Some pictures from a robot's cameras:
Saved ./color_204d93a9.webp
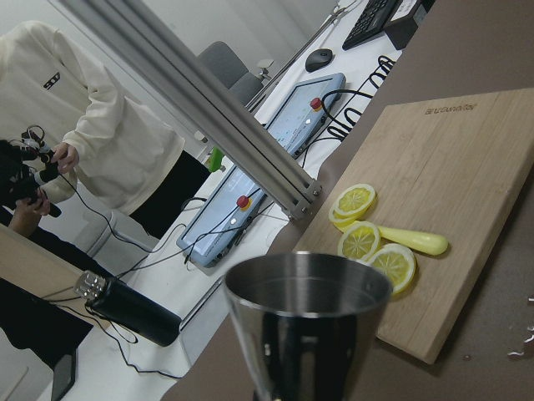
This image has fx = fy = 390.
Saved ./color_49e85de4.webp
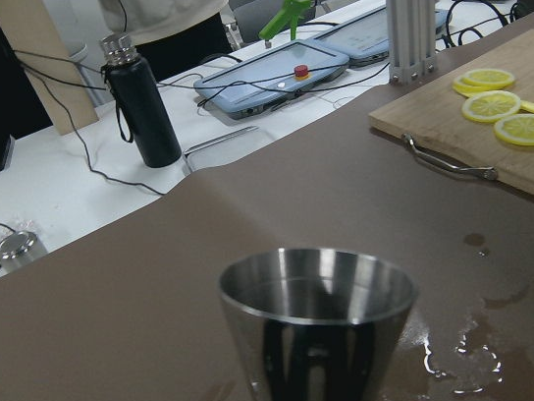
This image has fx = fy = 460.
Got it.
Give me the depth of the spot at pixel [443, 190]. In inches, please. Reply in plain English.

The distance between the lens and the spot at pixel [443, 190] is 17.4 inches.

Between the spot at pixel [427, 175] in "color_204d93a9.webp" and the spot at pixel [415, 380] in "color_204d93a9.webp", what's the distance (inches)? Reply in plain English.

The direct distance between the spot at pixel [427, 175] in "color_204d93a9.webp" and the spot at pixel [415, 380] in "color_204d93a9.webp" works out to 9.1 inches.

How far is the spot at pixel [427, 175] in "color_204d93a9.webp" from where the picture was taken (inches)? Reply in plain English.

The spot at pixel [427, 175] in "color_204d93a9.webp" lies at roughly 18.1 inches from the camera.

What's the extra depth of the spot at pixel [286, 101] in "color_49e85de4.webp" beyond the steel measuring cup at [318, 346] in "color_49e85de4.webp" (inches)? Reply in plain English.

Along the optical axis, the spot at pixel [286, 101] in "color_49e85de4.webp" is offset behind the steel measuring cup at [318, 346] in "color_49e85de4.webp" by 29.4 inches.

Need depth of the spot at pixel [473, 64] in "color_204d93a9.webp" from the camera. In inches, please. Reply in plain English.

The depth at the spot at pixel [473, 64] in "color_204d93a9.webp" is 22.0 inches.

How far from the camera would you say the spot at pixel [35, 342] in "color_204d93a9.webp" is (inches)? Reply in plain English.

The spot at pixel [35, 342] in "color_204d93a9.webp" appears at a camera distance of 52.1 inches.

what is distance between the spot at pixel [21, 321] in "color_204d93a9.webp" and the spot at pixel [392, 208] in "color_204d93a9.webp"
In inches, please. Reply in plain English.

A string stretched from the spot at pixel [21, 321] in "color_204d93a9.webp" to the spot at pixel [392, 208] in "color_204d93a9.webp" would measure 52.3 inches.

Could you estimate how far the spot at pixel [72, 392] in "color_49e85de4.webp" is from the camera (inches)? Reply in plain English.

Seen from the camera, the spot at pixel [72, 392] in "color_49e85de4.webp" lies at a depth of 13.6 inches.

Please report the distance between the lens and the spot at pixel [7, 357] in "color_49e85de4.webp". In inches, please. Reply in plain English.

The spot at pixel [7, 357] in "color_49e85de4.webp" has a depth from the camera of 15.2 inches.

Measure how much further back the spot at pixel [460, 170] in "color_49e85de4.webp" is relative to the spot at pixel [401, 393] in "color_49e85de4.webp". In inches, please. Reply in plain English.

From the camera, the spot at pixel [460, 170] in "color_49e85de4.webp" is more distant than the spot at pixel [401, 393] in "color_49e85de4.webp" by 6.2 inches.

